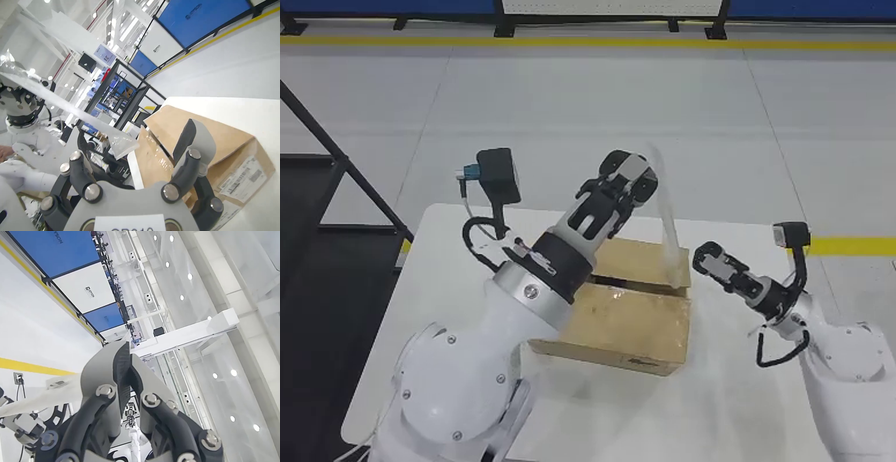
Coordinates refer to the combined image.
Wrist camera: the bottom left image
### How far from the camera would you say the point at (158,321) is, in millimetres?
About 7869 mm.

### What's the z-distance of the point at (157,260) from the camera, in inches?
About 320.6 in.

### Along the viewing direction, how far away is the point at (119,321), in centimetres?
About 533.0 cm.

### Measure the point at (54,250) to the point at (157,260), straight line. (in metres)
About 6.707 m.

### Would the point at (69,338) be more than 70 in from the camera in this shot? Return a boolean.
True

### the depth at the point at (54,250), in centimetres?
About 237.2 cm.

